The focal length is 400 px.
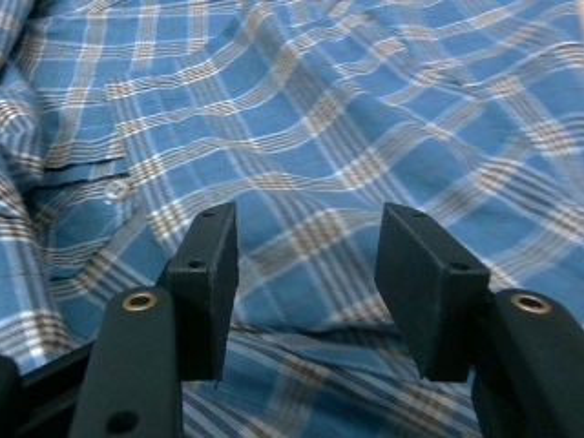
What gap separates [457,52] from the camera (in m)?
0.23

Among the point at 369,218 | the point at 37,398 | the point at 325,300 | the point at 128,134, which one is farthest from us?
the point at 128,134

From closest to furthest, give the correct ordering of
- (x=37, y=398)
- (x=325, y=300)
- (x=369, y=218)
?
(x=37, y=398) → (x=325, y=300) → (x=369, y=218)

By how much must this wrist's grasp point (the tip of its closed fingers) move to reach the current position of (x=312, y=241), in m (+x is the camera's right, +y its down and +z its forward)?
(0.005, 0.001, 0.026)

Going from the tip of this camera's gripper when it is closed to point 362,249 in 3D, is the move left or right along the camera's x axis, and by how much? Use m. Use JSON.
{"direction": "right", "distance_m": 0.021}

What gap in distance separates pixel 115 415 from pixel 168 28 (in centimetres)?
25.3

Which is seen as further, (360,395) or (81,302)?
(81,302)

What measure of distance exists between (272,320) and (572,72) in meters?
0.20

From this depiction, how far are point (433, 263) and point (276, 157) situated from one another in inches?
4.48

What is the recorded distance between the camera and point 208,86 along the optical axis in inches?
8.35

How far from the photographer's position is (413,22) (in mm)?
244

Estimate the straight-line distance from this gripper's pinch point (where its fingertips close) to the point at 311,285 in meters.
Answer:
0.02

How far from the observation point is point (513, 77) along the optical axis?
213 mm

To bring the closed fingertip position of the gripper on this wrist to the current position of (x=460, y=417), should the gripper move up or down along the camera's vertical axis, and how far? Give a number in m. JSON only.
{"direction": "down", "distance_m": 0.041}

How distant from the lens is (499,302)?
2.80 inches

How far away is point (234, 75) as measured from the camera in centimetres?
21.7

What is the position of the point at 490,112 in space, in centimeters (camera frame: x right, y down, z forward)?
(9.4, -5.1, 19.3)

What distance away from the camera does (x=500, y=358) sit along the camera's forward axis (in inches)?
2.60

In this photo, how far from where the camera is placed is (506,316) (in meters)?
0.07

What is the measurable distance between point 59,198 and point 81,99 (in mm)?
66

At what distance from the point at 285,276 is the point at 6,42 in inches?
8.27

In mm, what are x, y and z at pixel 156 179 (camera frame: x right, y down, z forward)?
(-59, -17, 168)

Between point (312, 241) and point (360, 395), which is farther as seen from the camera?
point (312, 241)

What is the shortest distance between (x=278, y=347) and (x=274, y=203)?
55 millimetres

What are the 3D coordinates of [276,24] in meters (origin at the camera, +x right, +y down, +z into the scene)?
(-0.009, -0.115, 0.233)

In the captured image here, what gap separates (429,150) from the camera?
0.17m

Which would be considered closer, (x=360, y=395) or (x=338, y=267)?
(x=360, y=395)
